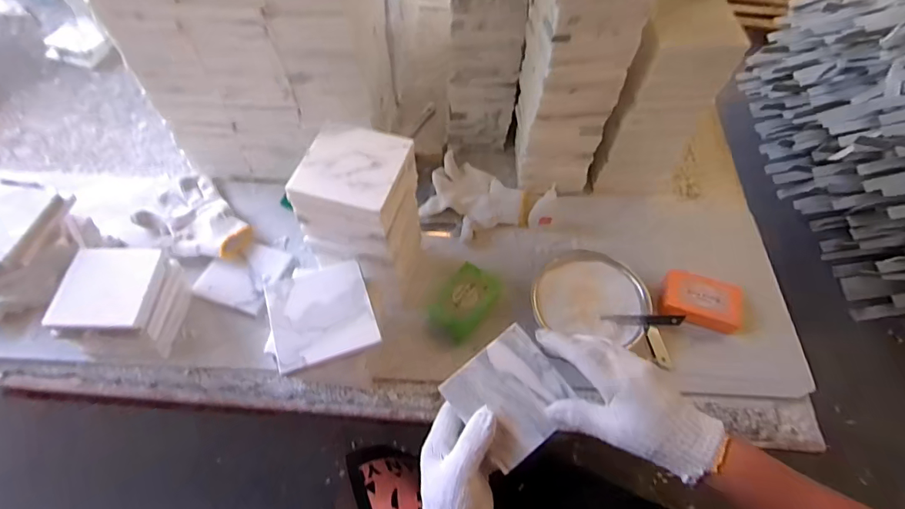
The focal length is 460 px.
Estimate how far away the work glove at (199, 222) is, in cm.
68.1
